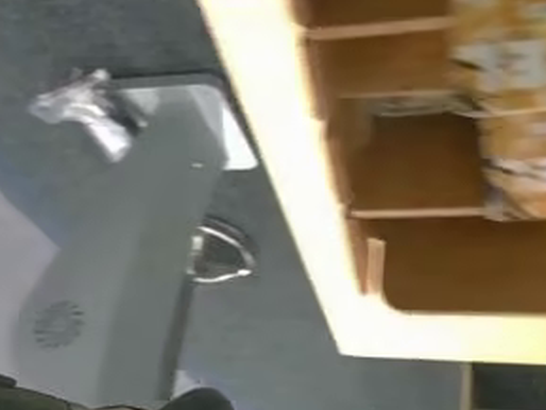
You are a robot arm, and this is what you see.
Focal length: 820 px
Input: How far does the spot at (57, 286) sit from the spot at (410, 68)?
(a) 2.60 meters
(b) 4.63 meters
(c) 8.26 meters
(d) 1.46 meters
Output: (d) 1.46 meters
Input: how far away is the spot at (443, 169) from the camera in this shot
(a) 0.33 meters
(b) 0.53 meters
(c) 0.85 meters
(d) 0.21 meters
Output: (d) 0.21 meters
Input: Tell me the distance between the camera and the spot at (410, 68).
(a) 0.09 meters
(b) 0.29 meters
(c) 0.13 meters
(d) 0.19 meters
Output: (d) 0.19 meters
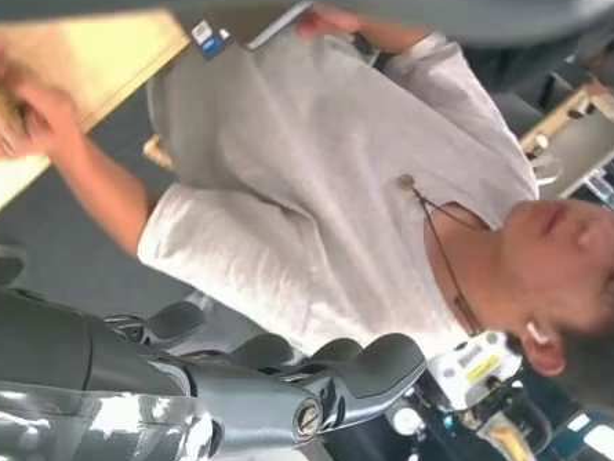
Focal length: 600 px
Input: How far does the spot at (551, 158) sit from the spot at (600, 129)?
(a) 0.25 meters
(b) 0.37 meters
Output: (a) 0.25 meters
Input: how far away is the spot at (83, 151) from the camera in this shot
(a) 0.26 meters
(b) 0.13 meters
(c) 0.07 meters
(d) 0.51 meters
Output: (d) 0.51 meters
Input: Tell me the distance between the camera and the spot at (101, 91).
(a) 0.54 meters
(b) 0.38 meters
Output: (a) 0.54 meters
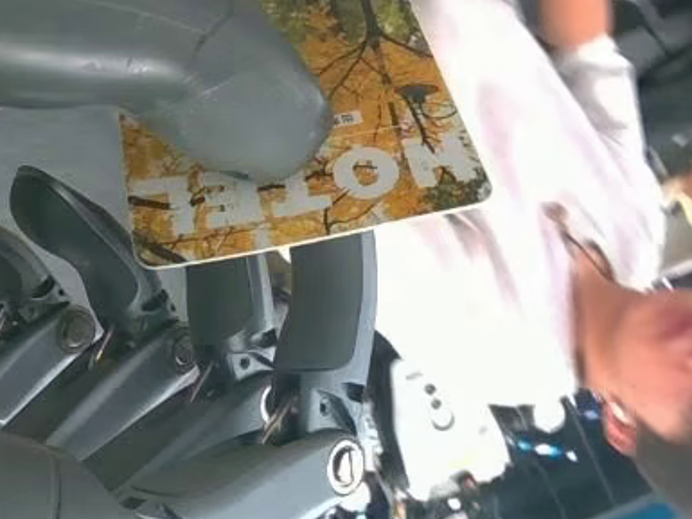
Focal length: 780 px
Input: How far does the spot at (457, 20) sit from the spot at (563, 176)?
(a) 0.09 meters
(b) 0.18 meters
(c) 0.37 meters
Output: (b) 0.18 meters
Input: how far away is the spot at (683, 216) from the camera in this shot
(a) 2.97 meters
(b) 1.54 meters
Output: (a) 2.97 meters
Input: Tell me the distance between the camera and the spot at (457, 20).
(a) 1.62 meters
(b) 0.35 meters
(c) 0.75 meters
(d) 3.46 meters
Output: (c) 0.75 meters
